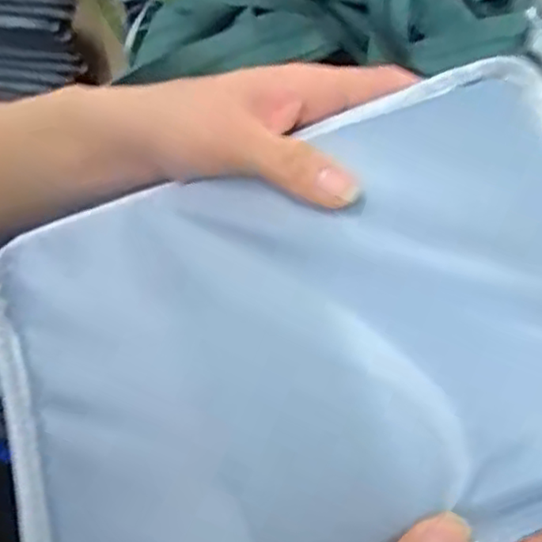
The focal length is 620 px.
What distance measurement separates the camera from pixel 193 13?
2.129ft

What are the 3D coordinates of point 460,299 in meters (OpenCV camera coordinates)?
(0.086, 0.014, 0.277)

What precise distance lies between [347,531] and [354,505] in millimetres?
11

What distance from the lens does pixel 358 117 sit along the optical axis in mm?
330

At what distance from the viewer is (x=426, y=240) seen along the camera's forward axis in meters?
0.30

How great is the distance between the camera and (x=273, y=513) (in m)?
0.23

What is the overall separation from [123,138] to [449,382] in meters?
0.21

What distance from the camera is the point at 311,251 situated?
0.30 meters

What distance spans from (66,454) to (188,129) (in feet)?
0.53

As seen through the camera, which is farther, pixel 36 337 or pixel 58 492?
pixel 36 337

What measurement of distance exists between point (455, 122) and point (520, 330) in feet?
0.37

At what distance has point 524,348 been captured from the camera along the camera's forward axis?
0.26m

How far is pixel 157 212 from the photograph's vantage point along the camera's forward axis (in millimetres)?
321

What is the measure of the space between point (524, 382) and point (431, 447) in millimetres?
51

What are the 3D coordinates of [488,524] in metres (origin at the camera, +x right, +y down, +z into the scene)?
(0.084, 0.098, 0.218)

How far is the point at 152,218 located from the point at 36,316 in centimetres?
7.2

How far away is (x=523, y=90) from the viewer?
322 mm

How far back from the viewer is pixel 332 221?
1.013 feet

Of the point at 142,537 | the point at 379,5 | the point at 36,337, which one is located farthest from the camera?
the point at 379,5

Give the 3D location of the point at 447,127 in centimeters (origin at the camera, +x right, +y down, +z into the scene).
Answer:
(8.8, -6.6, 32.3)

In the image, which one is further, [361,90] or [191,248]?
[361,90]

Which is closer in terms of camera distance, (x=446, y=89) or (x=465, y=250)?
(x=465, y=250)

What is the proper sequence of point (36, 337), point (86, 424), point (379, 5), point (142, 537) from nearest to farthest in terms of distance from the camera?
point (142, 537) → point (86, 424) → point (36, 337) → point (379, 5)
